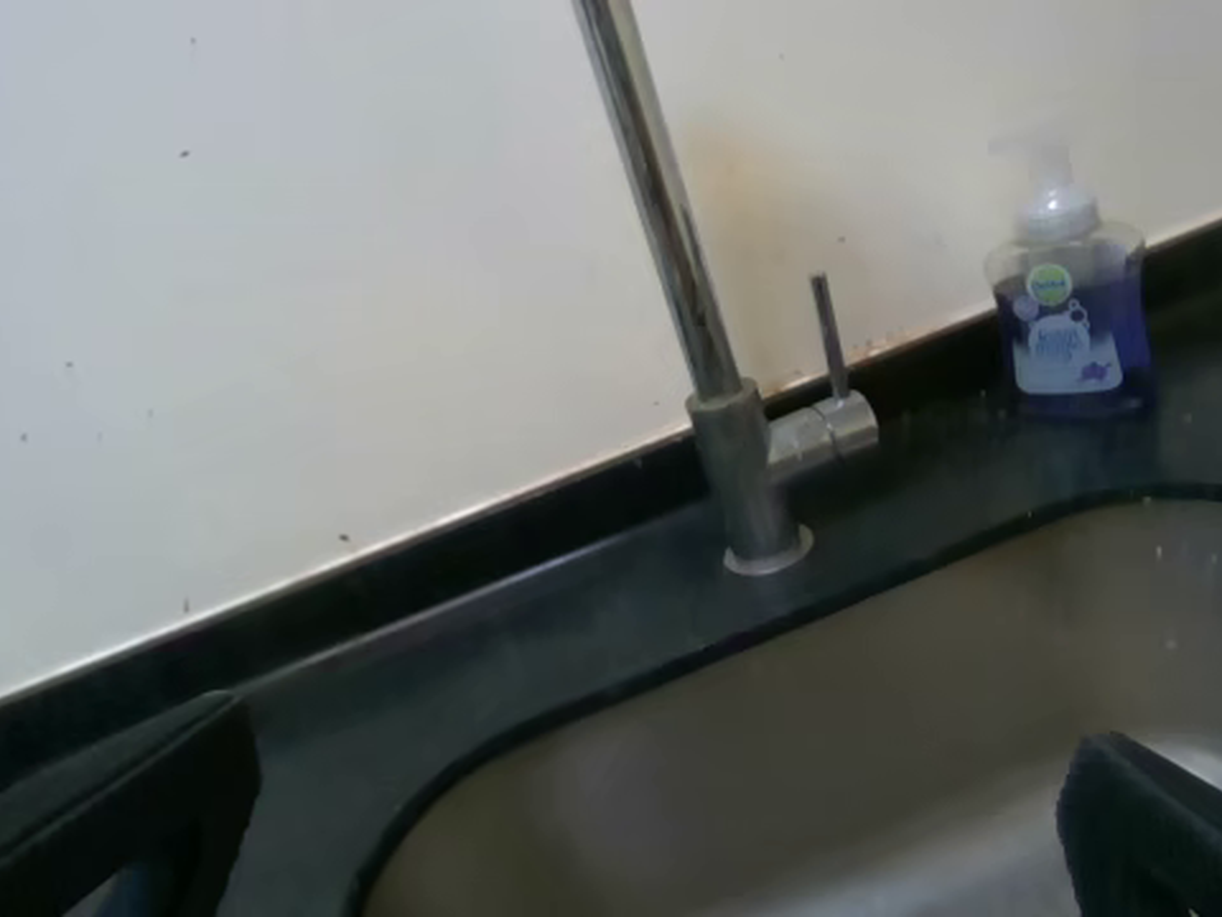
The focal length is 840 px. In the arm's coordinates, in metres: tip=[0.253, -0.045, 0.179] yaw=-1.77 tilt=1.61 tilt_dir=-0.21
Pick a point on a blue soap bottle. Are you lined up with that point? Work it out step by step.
Blue soap bottle: pixel (1067, 312)
Where the gripper would land if it went straight down: below the image
Error right in the image ≈ 0.187 m
Error up in the image ≈ 0.387 m
Image right, in the arm's axes = (cos(yaw), sin(yaw)) = (cos(-1.77), sin(-1.77)) = (-0.198, -0.980)
Image up, in the arm's axes = (-sin(yaw), cos(yaw)) = (0.980, -0.198)
Move = error right × image right + error up × image up = 0.187 × (-0.198, -0.980) + 0.387 × (0.980, -0.198) = (0.342, -0.260) m
New position = tip + move = (0.253, -0.045) + (0.342, -0.260) = (0.595, -0.305) m
Distance to move = √(0.342² + (-0.260)²) = 0.430 m
Lined up (within 0.02 m)? 0.430 ≥ 0.02, so no
